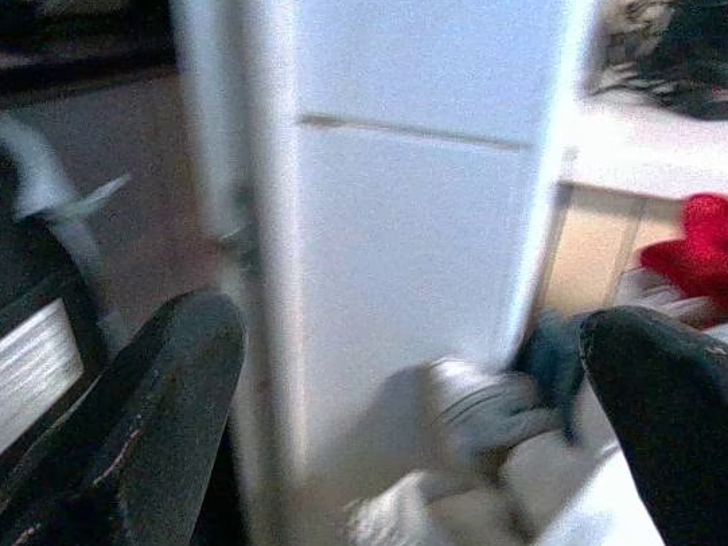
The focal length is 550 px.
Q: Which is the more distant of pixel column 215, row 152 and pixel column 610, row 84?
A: pixel column 610, row 84
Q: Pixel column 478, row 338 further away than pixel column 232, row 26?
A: Yes.
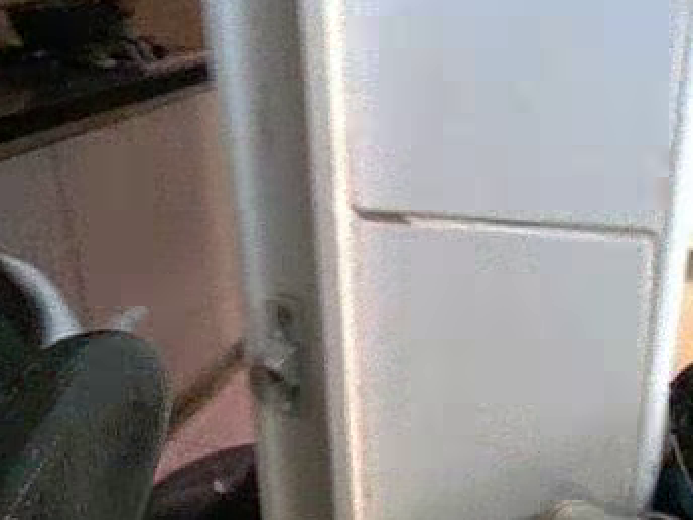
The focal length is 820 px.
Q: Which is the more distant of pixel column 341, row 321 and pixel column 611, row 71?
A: pixel column 341, row 321
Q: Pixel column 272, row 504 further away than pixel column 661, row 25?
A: Yes.
